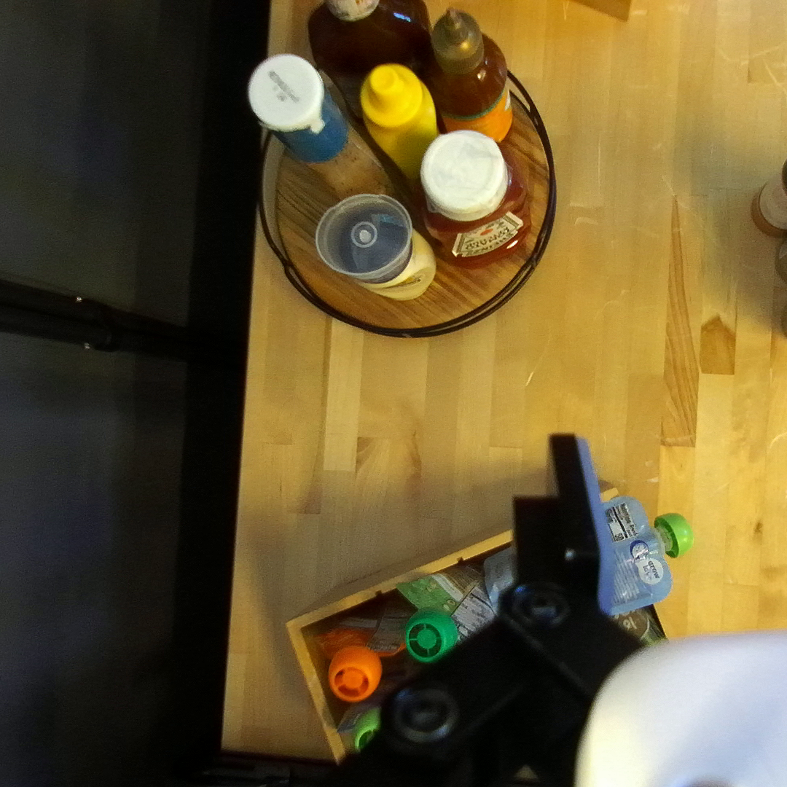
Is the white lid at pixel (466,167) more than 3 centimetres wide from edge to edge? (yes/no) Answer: Yes
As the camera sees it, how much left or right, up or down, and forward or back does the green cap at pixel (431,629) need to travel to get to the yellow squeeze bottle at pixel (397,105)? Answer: Left 2.1 centimetres / up 33.2 centimetres / back 0.7 centimetres
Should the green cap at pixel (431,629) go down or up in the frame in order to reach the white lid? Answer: Up
